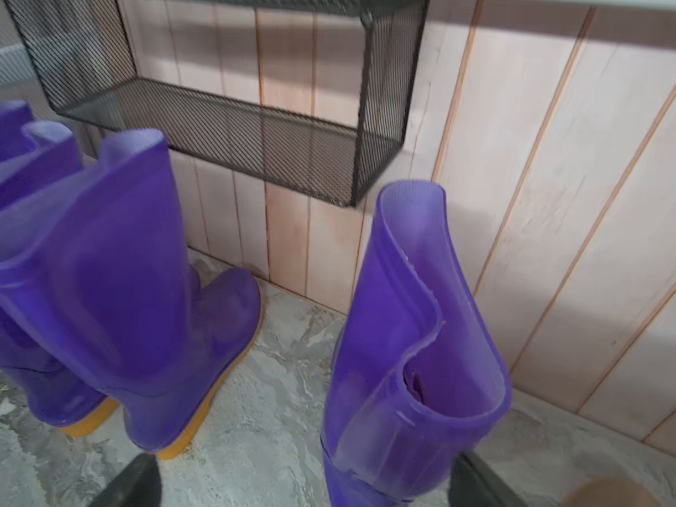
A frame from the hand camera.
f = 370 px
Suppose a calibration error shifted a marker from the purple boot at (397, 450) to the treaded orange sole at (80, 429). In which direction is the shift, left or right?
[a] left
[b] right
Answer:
a
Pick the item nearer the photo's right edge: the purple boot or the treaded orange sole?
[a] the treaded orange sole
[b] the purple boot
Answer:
b
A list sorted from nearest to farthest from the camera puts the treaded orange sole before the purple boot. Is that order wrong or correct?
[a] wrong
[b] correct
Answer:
a
